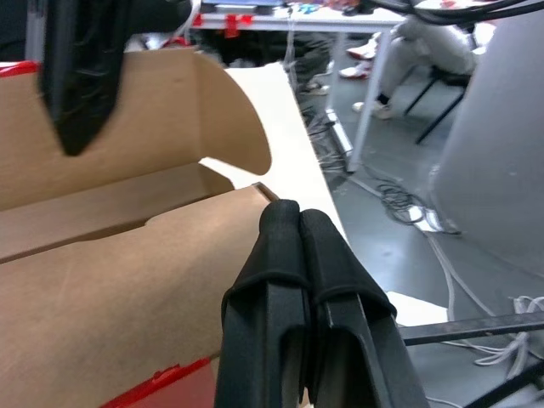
<question>Which is further off, the spot at pixel [392, 325] or the spot at pixel [143, 178]?</question>
<answer>spot at pixel [143, 178]</answer>
<question>Can you tell how far the spot at pixel [21, 341] is from the camera? (Unit: m)</question>
<answer>0.121</answer>
<question>How far is the spot at pixel [208, 193] from where the picture was taken? (Unit: m)</question>
<answer>0.197</answer>
